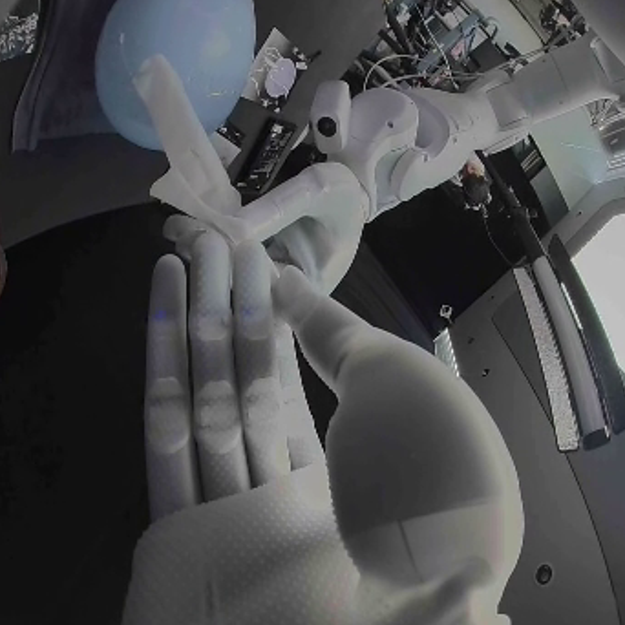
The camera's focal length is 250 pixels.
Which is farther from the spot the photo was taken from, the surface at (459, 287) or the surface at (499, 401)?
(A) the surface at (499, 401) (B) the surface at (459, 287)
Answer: (B)
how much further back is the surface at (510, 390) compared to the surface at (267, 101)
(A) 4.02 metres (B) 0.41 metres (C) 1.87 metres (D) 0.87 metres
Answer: (D)
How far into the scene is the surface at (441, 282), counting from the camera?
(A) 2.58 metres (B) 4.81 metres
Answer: (A)
